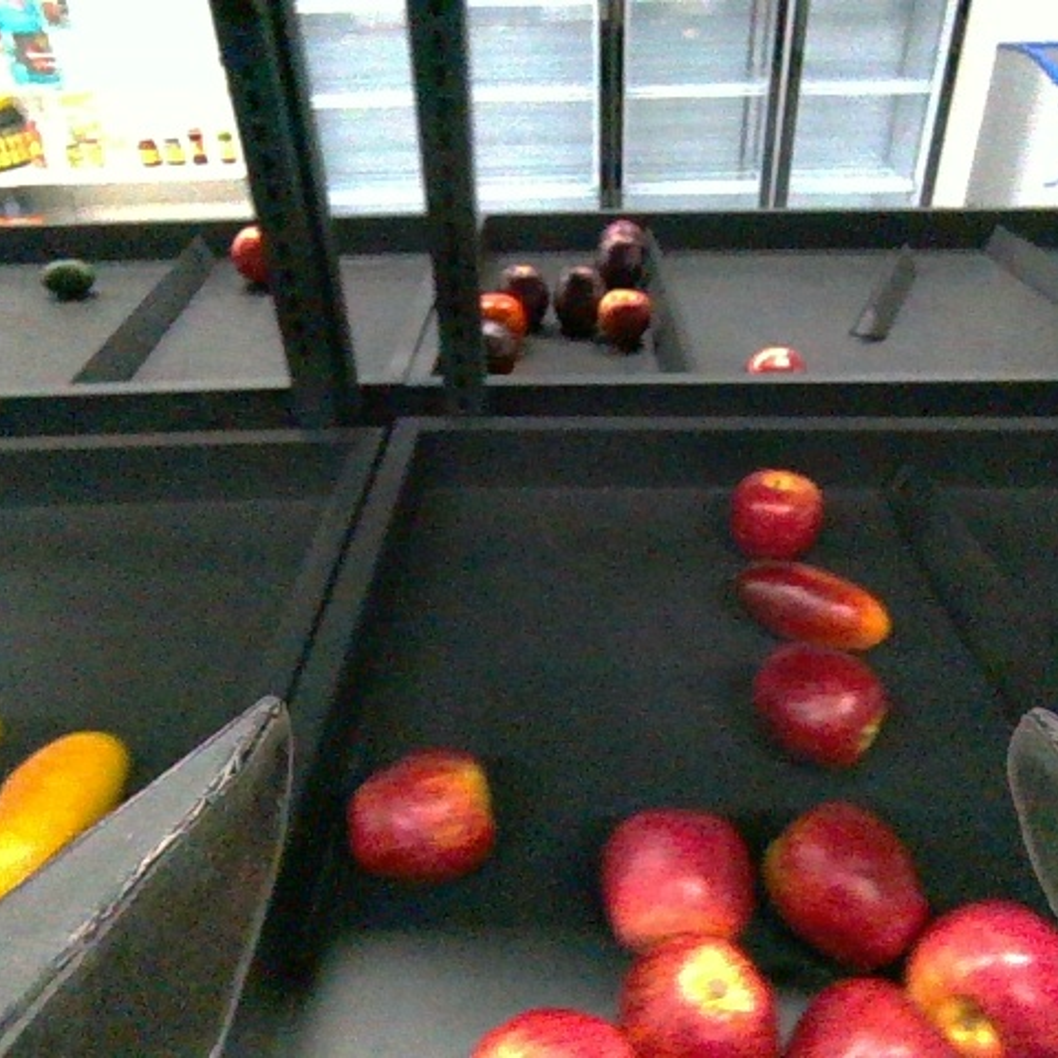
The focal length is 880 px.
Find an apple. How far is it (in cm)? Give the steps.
Location: (675, 876)
Opposite edges: (603, 891), (751, 866)
Apparent size = √((751 - 603)² + (891 - 866)²) = 150 px
True size ≈ 8.6 cm
Distance from the camera = focal length × true size / apparent size = 880 × 8.6 / 150 = 50.5 cm
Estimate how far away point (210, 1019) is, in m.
0.083
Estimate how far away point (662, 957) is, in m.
0.428
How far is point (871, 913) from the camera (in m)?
0.468
